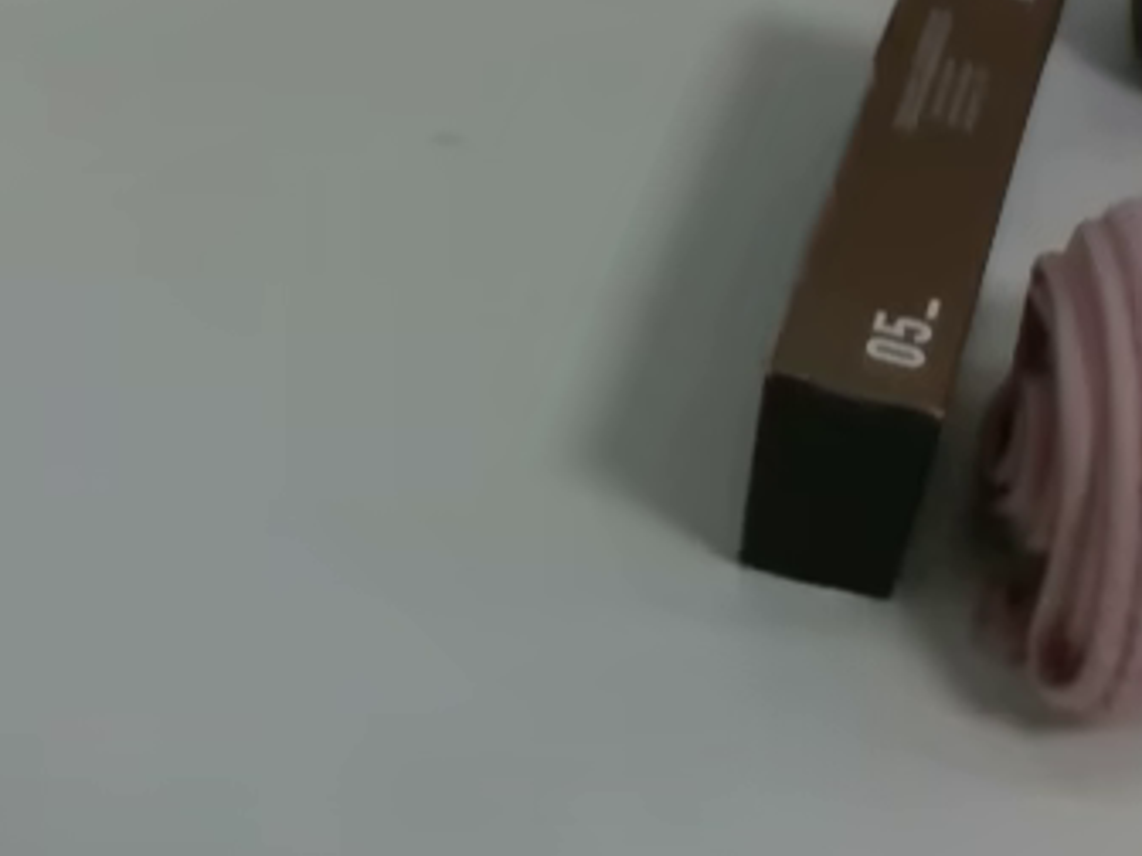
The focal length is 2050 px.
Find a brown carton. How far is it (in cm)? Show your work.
Location: (861, 375)
Endpoints: (826, 210), (987, 255)
Apparent size = √((987 - 826)² + (255 - 210)²) = 167 px
Physical size ≈ 3.1 cm
Depth = focal length · physical size / apparent size = 2050 · 3.1 / 167 = 38.1 cm
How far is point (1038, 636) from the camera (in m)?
0.394
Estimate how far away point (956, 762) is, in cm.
39.7
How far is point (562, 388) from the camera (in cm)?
45.3
